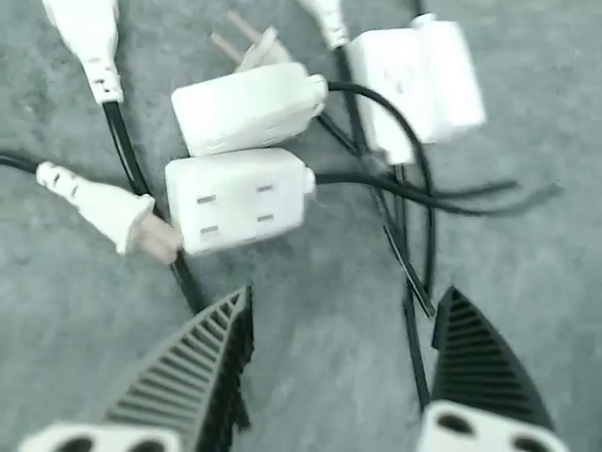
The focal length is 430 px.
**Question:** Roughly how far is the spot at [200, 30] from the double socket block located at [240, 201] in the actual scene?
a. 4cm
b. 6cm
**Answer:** b

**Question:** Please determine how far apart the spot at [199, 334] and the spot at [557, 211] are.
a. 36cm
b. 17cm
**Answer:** b

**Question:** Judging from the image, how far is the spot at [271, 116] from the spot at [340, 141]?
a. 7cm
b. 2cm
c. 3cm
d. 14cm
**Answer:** c

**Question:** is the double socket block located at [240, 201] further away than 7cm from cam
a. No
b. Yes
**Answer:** b

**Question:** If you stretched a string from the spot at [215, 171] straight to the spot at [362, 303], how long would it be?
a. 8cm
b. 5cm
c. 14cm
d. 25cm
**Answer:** a

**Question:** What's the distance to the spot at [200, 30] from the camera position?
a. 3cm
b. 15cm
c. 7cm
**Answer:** b

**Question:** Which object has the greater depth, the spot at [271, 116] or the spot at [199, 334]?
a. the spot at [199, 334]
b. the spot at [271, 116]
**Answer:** b

